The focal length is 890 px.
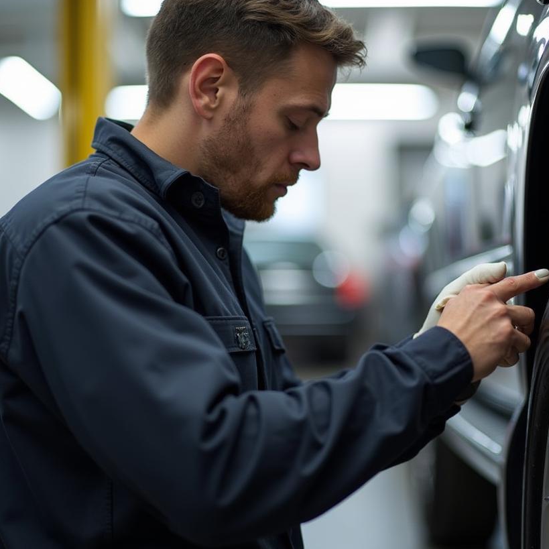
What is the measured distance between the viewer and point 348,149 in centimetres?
1425

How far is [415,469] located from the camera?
364cm

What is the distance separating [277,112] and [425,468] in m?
2.27

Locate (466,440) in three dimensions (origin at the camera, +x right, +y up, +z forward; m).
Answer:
(0.50, -0.43, 2.30)

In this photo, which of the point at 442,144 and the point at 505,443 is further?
the point at 442,144

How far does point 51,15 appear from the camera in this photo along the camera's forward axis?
369 inches

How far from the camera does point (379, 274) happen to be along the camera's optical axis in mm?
13143

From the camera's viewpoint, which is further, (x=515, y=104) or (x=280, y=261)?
(x=280, y=261)

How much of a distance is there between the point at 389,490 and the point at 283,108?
11.1 ft

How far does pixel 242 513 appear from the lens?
3.45 ft

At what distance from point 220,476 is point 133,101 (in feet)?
42.2

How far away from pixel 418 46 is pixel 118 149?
188 cm

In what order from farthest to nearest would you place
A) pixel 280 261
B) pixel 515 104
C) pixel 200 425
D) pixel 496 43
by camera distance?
1. pixel 280 261
2. pixel 496 43
3. pixel 515 104
4. pixel 200 425

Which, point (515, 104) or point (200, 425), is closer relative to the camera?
point (200, 425)

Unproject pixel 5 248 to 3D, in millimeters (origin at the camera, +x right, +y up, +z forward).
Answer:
(-358, 35, 1203)

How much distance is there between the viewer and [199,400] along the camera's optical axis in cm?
104

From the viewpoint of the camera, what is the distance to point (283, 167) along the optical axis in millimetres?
1469

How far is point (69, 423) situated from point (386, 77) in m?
12.7

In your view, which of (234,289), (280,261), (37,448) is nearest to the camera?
(37,448)

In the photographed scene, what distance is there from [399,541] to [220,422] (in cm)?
268

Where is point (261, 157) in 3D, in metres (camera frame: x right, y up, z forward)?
(-0.02, 0.19, 1.44)

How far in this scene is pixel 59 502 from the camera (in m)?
1.24

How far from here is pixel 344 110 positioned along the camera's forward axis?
14.1 m
